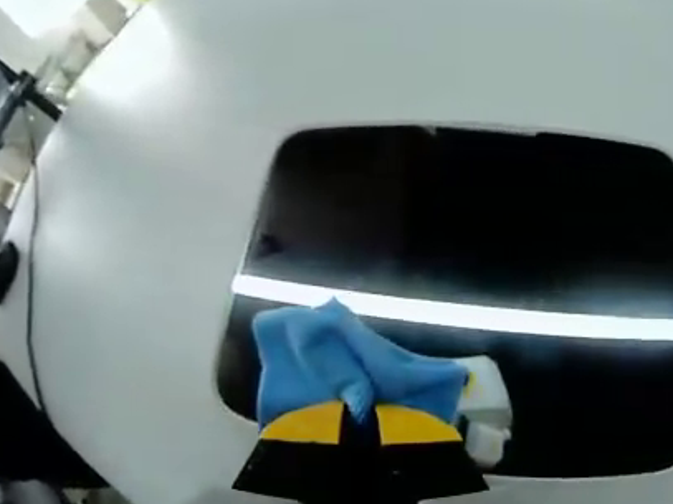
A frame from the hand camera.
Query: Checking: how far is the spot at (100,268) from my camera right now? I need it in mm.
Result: Approx. 231 mm
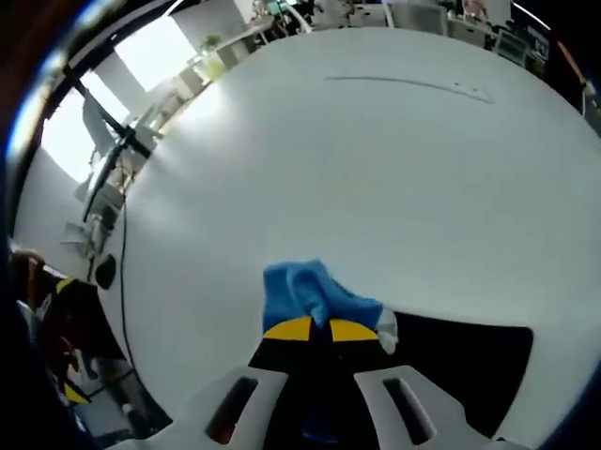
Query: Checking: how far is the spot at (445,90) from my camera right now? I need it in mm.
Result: Approx. 198 mm
